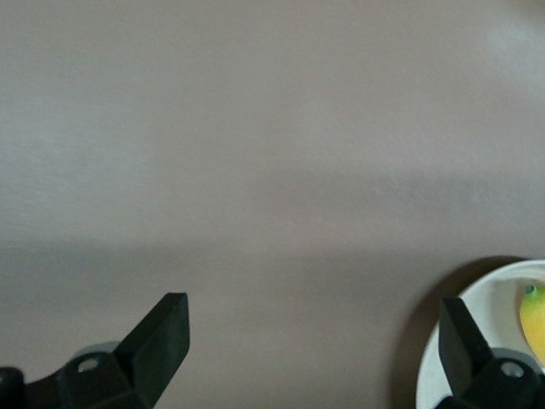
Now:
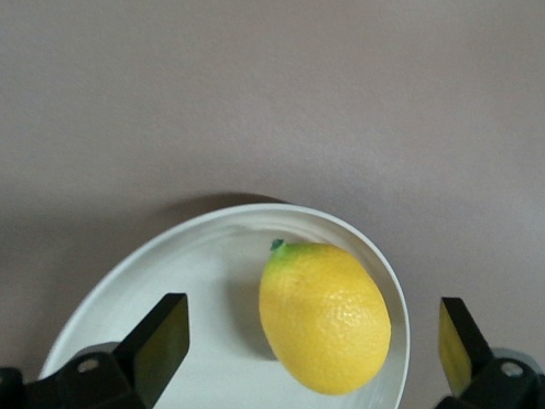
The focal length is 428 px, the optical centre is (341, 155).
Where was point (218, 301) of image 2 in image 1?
[491, 332]
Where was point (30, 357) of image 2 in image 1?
[394, 381]
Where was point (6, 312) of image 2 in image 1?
[378, 355]
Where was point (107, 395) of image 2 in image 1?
on the gripper
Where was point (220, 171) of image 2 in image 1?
[472, 245]
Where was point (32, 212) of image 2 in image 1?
[378, 294]
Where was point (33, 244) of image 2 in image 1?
[382, 313]
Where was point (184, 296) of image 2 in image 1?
on the gripper
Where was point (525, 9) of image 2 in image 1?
out of view
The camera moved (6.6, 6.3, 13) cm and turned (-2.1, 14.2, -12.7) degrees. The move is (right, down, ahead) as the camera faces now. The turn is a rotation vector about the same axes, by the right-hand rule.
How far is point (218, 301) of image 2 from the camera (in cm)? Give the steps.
In image 1: (491, 332)
Lens distortion: small
With the camera's turn undone = (491, 332) rotated by (2.1, -14.2, 12.7) degrees = (341, 323)
Shift in x = 341 - 218 = 123 px
Pixels from centre = 341 - 341 = 0 px
Depth = (focal length * move right - pixels from centre * move ahead) / shift = (428 * 6.6 - 0 * 13) / 123 = (2824.8 - 0) / 123 = 2824.8 / 123 = 23.0 cm
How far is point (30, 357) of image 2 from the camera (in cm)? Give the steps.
In image 1: (394, 381)
Lens distortion: small
With the camera's turn undone = (394, 381) rotated by (2.1, -14.2, 12.7) degrees = (239, 359)
Shift in x = 239 - 30 = 209 px
Pixels from centre = 239 - 341 = -102 px
Depth = (focal length * move right - pixels from centre * move ahead) / shift = (428 * 6.6 - (-102) * 13) / 209 = (2824.8 - (-1326)) / 209 = 4150.8 / 209 = 19.9 cm
